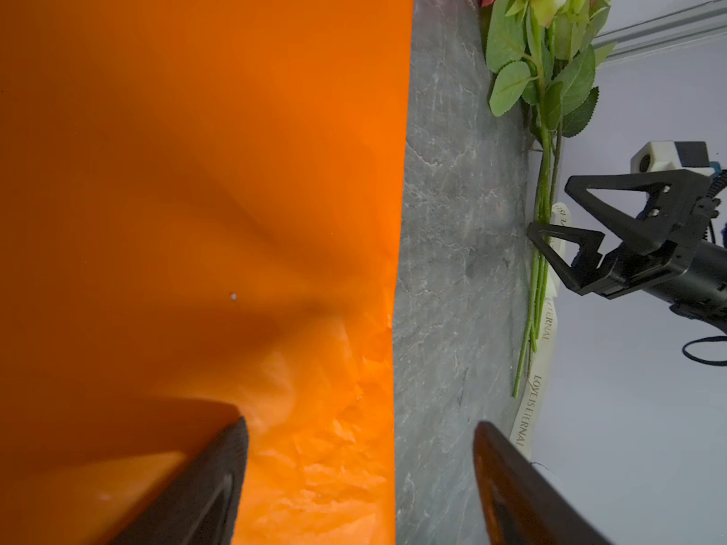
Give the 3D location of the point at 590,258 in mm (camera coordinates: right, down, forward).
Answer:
(244, -14, 342)

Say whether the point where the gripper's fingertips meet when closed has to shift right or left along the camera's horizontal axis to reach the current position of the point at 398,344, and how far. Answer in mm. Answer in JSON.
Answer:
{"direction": "right", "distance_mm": 24}

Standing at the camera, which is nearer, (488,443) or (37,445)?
(37,445)

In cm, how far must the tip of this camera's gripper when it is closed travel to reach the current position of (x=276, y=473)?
3.0

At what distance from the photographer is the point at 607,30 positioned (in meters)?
0.51

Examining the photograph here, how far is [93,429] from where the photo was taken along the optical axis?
0.07 metres

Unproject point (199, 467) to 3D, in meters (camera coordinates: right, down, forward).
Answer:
(-0.039, 0.044, 0.072)

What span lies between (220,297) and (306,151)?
0.05 m

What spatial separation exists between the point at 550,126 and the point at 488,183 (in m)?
0.10

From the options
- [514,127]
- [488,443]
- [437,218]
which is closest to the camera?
[488,443]

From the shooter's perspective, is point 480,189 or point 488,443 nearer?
point 488,443

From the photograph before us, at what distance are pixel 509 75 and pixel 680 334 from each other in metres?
0.51

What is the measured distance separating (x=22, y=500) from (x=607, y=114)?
731mm

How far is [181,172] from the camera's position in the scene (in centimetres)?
7.5

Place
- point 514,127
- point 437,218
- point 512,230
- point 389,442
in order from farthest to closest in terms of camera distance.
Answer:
1. point 512,230
2. point 514,127
3. point 437,218
4. point 389,442

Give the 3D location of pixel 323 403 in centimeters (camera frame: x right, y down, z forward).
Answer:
(-1.6, 4.7, 11.7)

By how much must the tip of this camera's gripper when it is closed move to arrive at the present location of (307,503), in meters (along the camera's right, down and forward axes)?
(-0.016, 0.032, 0.021)

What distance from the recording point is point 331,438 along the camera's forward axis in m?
0.12

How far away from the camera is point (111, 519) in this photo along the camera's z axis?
72 mm

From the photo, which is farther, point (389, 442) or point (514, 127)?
point (514, 127)

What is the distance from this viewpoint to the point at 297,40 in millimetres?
95

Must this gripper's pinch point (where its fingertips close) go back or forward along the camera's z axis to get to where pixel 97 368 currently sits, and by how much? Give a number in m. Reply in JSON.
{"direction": "back", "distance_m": 0.028}

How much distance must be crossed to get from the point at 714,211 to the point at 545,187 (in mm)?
132

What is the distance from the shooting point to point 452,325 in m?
0.23

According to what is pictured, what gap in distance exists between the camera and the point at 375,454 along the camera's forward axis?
0.475 ft

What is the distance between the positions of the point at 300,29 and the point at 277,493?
144 millimetres

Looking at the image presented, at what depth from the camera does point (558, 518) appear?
63 mm
